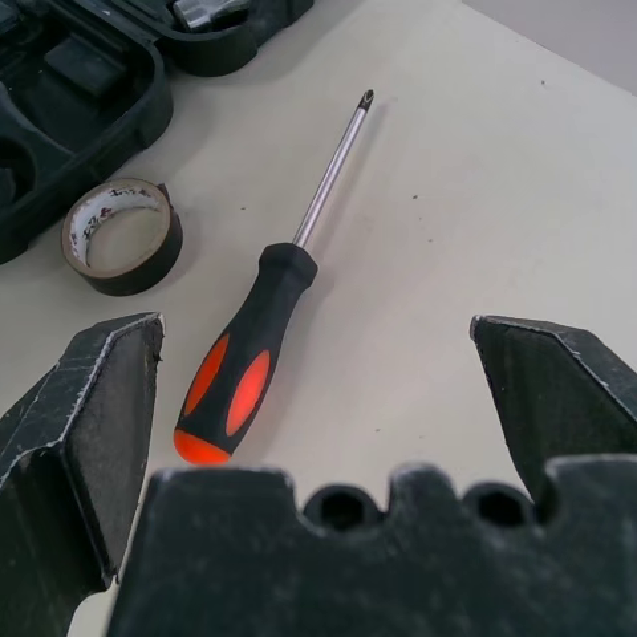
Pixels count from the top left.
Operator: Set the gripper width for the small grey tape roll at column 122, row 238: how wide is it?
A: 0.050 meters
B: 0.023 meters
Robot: A
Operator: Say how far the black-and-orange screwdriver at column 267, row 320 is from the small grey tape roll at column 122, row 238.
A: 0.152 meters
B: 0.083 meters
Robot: B
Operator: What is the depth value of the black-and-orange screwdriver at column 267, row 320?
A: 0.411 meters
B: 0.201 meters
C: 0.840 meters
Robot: B
